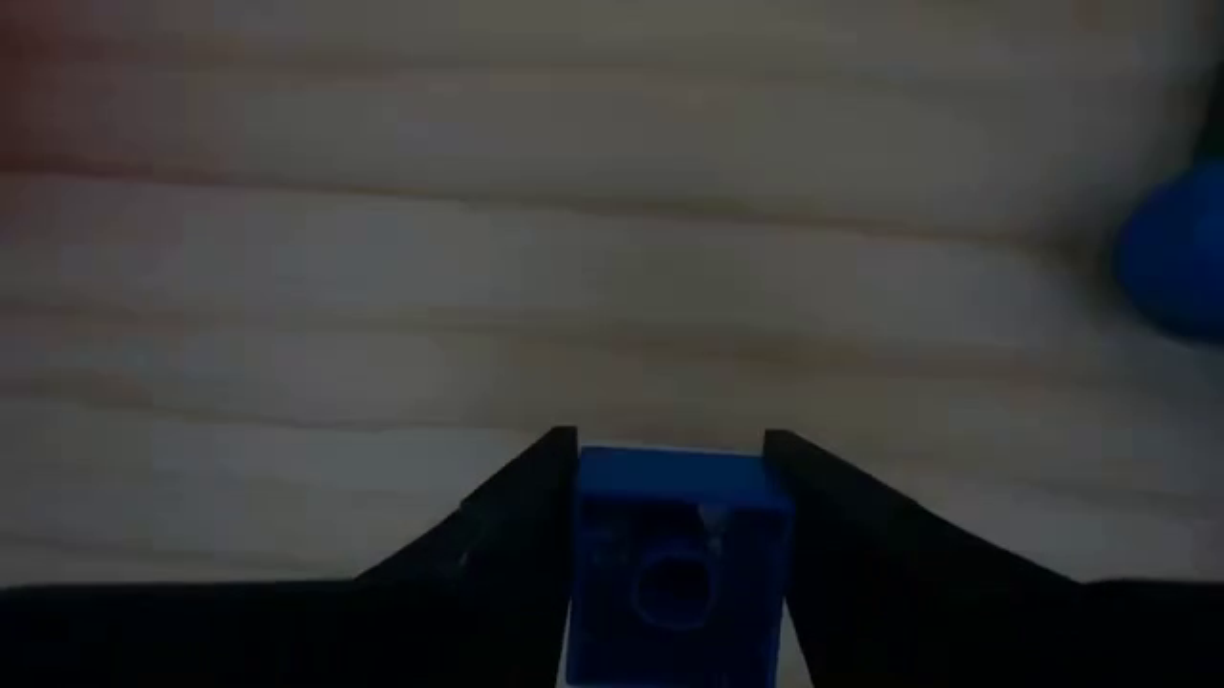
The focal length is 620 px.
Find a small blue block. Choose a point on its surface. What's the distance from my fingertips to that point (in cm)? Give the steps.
Where the fingertips would meet: at (677, 452), depth ≈ 10.9 cm
Small blue block: at (681, 551), depth ≈ 8.0 cm
Forward = object depth − fingertip depth = 8.0 − 10.9 = -2.9 cm
Right of the fingertips ≈ -0.2 cm
Down from the fingertips ≈ 0.8 cm
Distance = √(forward² + right² + down²) = √((-2.9)² + (-0.2)² + 0.8²) = 3.0 cm
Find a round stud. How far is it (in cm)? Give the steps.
Pixel: (668, 597)
Edges: (632, 586), (714, 586)
Apparent span = 714 − 632 = 82 px
Actual span ≈ 1.1 cm
Distance from the camera = focal length × actual span / apparent span = 620 × 1.1 / 82 = 8.3 cm
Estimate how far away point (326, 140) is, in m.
0.139
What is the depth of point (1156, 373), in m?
0.127
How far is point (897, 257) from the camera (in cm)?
12.9
